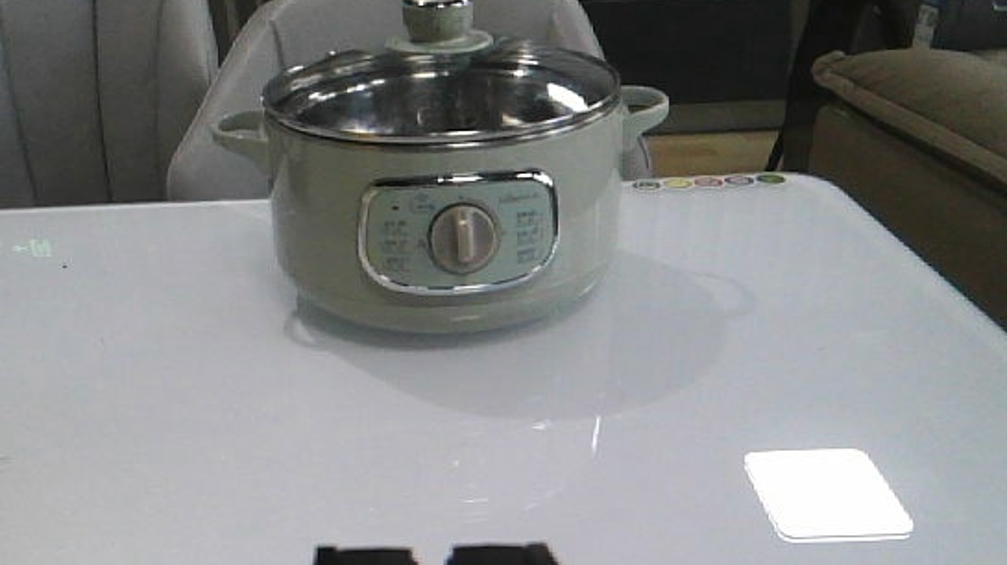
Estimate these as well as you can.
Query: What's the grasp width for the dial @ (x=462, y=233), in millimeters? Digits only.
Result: 40
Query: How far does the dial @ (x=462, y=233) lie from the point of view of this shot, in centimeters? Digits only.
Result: 52.9
